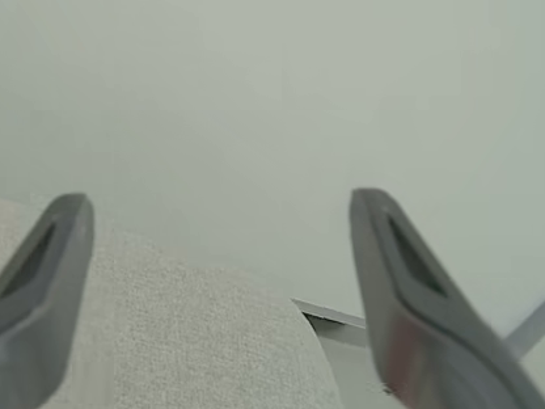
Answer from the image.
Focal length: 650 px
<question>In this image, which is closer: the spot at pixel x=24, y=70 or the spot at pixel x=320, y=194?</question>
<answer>spot at pixel x=24, y=70</answer>
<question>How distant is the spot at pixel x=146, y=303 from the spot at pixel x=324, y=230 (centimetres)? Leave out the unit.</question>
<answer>47</answer>
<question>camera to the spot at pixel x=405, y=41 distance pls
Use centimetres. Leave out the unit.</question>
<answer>71</answer>
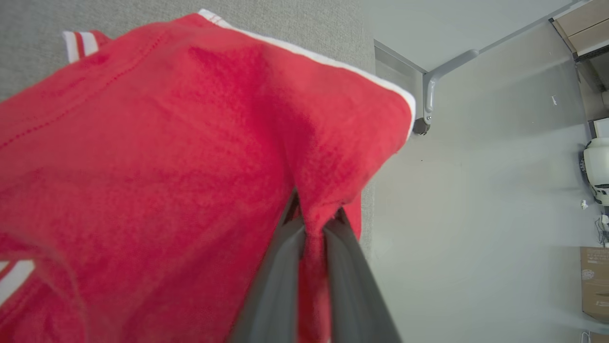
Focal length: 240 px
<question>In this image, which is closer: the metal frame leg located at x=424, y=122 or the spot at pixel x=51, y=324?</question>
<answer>spot at pixel x=51, y=324</answer>
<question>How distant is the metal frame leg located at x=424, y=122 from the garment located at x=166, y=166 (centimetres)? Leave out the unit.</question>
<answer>94</answer>
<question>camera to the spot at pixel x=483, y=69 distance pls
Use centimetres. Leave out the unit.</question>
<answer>144</answer>
